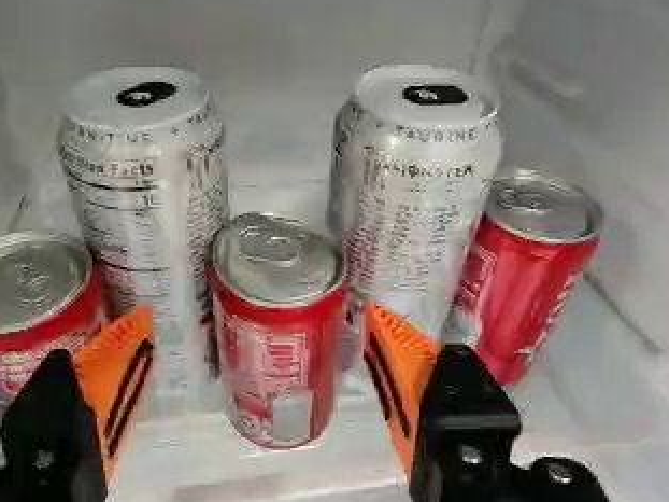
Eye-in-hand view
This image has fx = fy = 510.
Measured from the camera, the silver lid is 0.202 m away.
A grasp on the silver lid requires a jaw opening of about 0.050 m.
